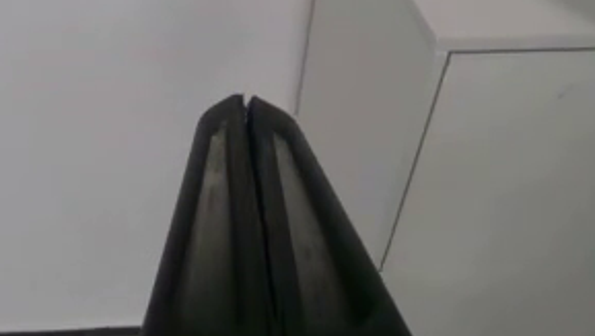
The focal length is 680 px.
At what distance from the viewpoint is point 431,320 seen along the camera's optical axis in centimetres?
66.5

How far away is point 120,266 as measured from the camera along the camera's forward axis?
3.420 ft

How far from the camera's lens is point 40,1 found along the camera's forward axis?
707mm

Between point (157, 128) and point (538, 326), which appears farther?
point (157, 128)

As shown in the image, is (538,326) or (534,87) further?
(538,326)

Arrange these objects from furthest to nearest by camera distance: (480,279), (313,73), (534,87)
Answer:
(313,73), (480,279), (534,87)

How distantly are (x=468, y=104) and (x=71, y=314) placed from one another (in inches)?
33.60

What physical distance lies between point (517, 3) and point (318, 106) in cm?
30.5

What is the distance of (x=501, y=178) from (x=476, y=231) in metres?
0.061

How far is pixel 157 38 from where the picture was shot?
30.32 inches

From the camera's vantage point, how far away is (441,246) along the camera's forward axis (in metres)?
0.577

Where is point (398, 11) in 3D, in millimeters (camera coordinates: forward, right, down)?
(513, 72, -116)

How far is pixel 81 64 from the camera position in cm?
77.4

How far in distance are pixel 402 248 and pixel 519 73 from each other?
0.175 m

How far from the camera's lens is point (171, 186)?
0.934 meters

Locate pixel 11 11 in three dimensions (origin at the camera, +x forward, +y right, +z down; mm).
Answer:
(707, -318, -175)

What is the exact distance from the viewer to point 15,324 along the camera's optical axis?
1093 millimetres

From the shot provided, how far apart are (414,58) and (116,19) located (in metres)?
0.394

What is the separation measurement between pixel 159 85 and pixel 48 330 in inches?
21.74

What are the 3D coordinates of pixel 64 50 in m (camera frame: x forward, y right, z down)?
(0.756, -0.273, -0.138)

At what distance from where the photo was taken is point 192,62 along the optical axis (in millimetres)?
802

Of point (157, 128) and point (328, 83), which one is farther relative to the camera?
point (157, 128)

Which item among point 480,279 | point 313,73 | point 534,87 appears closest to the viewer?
point 534,87
